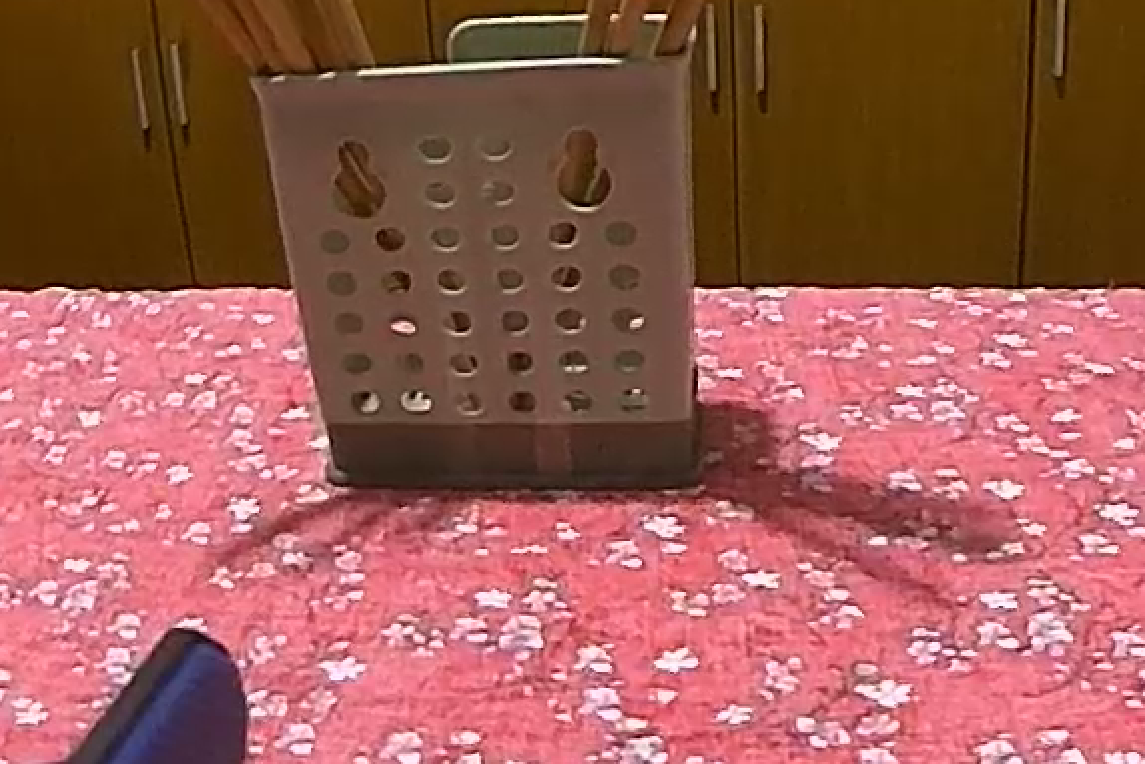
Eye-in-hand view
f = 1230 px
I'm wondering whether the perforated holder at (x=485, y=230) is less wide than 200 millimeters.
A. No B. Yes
B

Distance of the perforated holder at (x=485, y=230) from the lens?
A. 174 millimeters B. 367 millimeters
B

